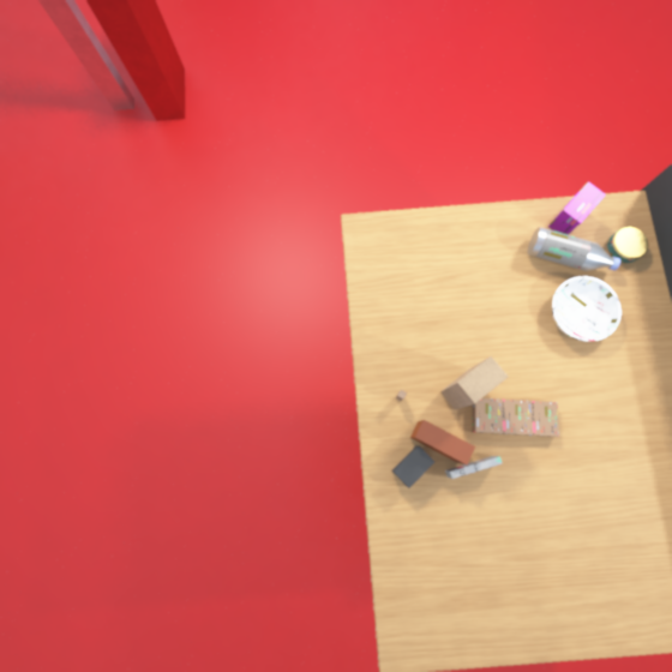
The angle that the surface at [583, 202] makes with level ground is 0°.
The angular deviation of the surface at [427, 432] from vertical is 90°.
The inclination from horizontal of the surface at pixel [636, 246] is 0°.
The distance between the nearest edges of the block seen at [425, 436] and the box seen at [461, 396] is 2.5 inches.
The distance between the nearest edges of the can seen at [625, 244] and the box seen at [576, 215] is 3.2 inches.
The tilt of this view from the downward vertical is 13°.
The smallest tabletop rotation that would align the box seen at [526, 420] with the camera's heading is 82°.
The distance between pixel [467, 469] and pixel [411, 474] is 4.8 inches.
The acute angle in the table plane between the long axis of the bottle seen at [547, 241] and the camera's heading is 67°.
